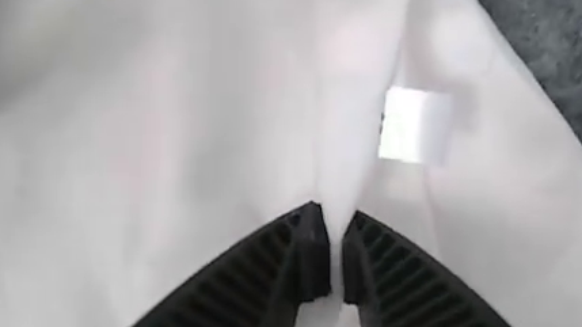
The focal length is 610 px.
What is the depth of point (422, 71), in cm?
14.0
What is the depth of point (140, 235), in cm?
13.9
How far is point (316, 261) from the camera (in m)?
0.122
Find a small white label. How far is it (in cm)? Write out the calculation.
Pixel: (414, 125)
Edge pixels: (410, 163), (421, 90)
Size in pixels = √((421 - 410)² + (163 - 90)²) = 74 px
True size ≈ 1.8 cm
Distance from the camera = focal length · true size / size in pixels = 610 · 1.8 / 74 = 14.8 cm
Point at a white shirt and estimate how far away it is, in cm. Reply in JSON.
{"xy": [170, 61], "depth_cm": 13.6}
